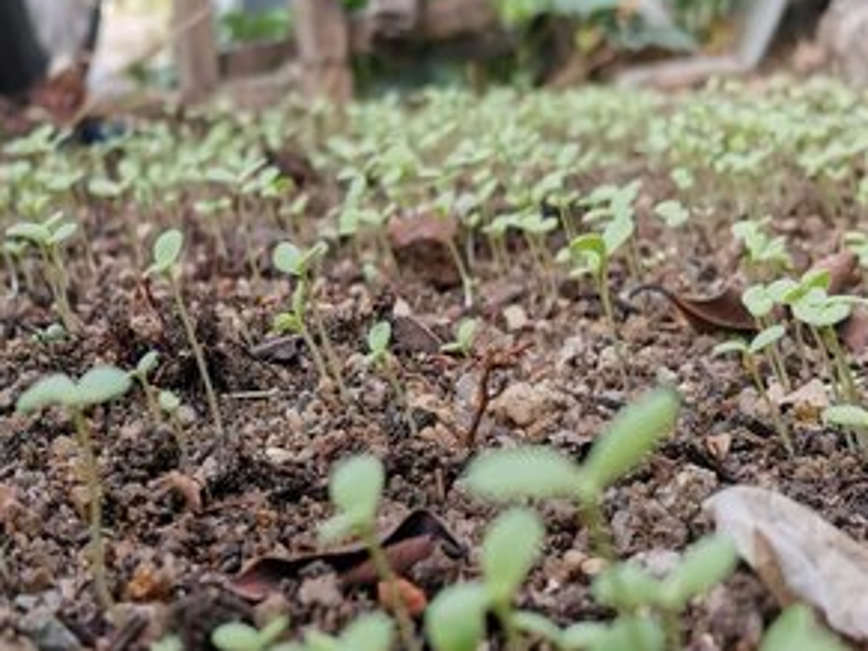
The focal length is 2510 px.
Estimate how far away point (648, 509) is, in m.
0.39
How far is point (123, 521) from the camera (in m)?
0.41
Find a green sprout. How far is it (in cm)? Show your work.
Pixel: (82, 428)
Edges: (76, 380), (105, 610)
Size in the image = sqrt((105 - 76)^2 + (610 - 380)^2) = 232 px
Real size: about 3.2 cm
Distance = focal length * real size / size in the image = 2510 * 3.2 / 232 = 34.6 cm
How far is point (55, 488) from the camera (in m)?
0.42
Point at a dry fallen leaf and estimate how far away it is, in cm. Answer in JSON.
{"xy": [830, 571], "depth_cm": 34.9}
